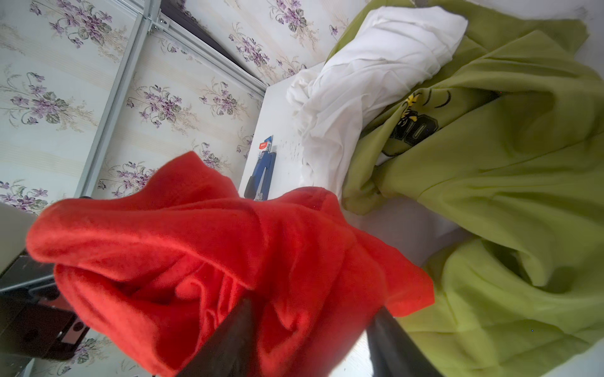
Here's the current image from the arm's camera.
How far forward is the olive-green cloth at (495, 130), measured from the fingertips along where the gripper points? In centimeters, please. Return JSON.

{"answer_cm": 15}

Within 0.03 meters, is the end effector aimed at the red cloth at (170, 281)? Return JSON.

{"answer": false}

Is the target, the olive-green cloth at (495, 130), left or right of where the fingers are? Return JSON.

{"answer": "right"}

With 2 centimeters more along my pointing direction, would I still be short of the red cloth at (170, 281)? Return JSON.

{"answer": false}

